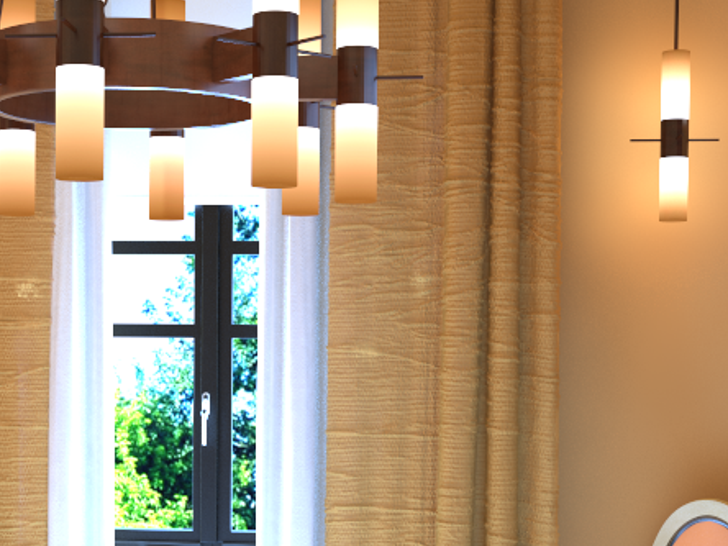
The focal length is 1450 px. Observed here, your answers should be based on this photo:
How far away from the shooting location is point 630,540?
4.90 meters

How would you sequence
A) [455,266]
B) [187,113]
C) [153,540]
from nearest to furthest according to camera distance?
[187,113] < [455,266] < [153,540]

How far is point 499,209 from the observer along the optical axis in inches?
186

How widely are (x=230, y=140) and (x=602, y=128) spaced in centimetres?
129

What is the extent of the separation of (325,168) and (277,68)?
87.3 inches

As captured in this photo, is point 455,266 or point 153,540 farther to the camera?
point 153,540

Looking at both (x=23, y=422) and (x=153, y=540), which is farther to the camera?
(x=153, y=540)

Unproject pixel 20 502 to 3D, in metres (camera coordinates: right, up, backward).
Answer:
(-1.16, -0.78, -4.81)

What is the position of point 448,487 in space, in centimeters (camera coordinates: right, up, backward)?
(27, -69, -469)

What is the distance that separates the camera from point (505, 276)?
4.71 m

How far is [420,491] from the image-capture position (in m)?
4.78

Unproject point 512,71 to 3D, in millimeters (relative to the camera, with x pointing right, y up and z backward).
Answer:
(468, 639, -4754)

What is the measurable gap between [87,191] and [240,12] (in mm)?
871

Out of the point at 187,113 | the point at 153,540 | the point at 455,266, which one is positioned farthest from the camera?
the point at 153,540

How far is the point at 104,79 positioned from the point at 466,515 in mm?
2382

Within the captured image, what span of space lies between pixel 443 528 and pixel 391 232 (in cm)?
98

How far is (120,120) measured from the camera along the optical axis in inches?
132

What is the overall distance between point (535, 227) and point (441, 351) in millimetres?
500

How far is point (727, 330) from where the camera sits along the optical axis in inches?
193

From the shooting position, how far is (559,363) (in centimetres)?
492

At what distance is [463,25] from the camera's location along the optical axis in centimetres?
475

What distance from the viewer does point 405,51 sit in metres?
4.82

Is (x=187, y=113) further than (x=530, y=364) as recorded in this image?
No
